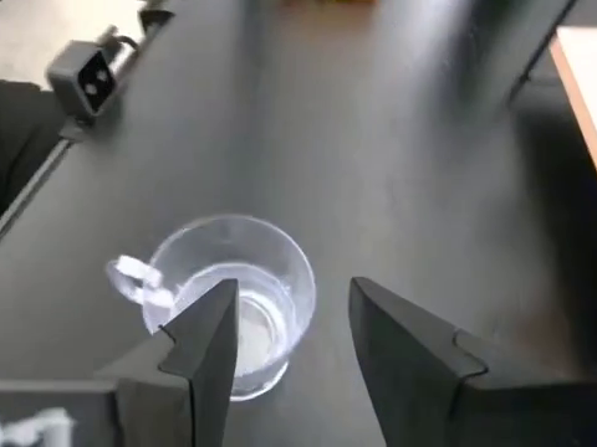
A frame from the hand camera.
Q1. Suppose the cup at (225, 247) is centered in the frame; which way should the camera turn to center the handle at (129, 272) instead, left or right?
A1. left

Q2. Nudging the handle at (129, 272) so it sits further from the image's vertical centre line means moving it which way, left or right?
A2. left

